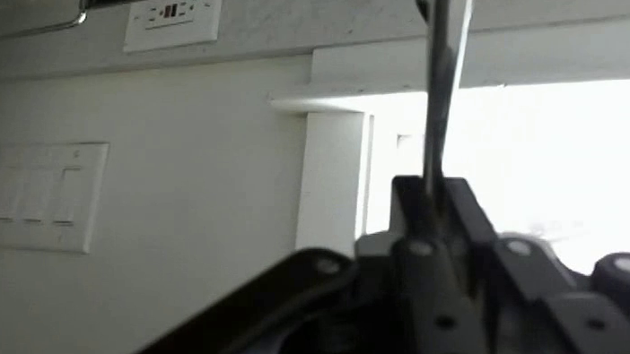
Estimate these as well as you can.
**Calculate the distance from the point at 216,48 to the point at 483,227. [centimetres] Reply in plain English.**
Between the point at 216,48 and the point at 483,227, the distance is 58.2cm.

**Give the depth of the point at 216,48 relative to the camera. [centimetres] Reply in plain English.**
From the lens, the point at 216,48 is about 68.5cm away.

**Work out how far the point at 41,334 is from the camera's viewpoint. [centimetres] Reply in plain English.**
From the look of it, the point at 41,334 is 72.7cm from the camera.

